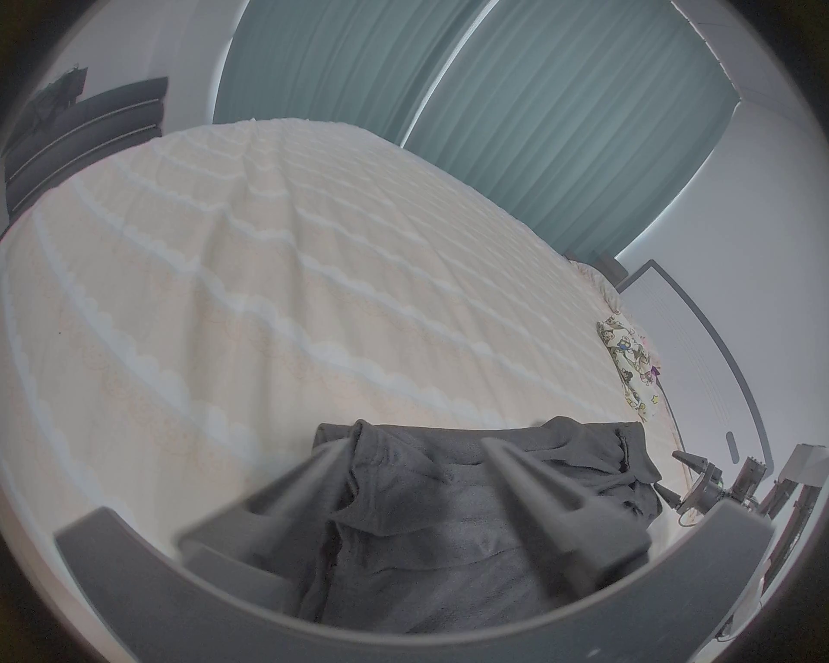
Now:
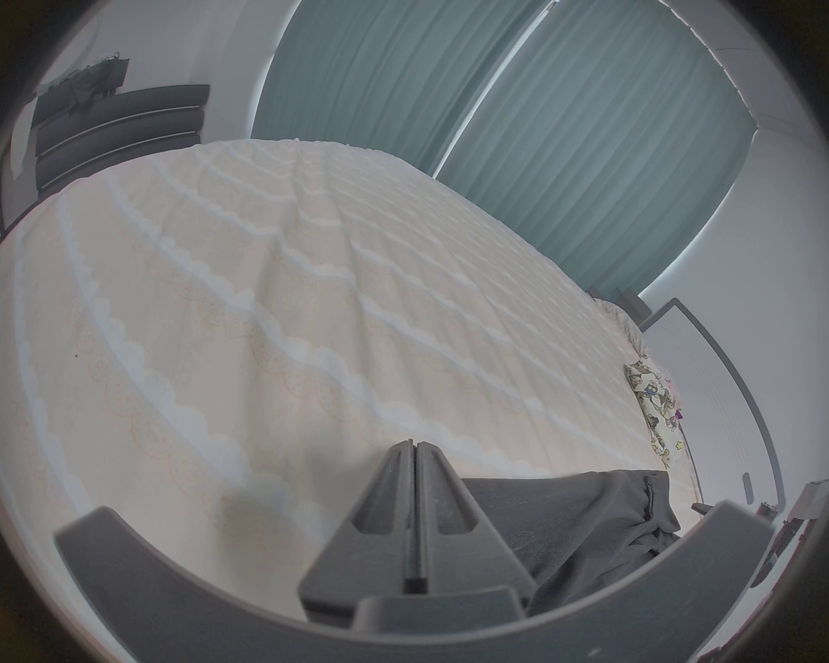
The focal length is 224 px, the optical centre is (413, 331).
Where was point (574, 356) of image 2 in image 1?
[536, 309]
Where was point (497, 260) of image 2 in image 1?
[457, 221]
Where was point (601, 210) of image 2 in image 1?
[574, 174]
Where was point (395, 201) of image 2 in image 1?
[350, 169]
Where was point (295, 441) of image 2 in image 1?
[229, 374]
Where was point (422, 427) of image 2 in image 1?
[351, 364]
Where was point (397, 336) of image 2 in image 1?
[333, 286]
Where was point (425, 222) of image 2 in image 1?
[379, 187]
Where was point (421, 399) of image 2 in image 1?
[353, 339]
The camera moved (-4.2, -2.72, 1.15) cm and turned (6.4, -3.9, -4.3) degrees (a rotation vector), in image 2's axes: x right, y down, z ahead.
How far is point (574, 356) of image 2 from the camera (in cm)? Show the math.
Same point in image 1: (536, 309)
Lens distortion: too large to triangulate
Estimated depth ≈ 36.7 cm
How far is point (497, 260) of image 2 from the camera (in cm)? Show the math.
Same point in image 1: (457, 221)
Lens distortion: too large to triangulate
Estimated depth ≈ 49.3 cm
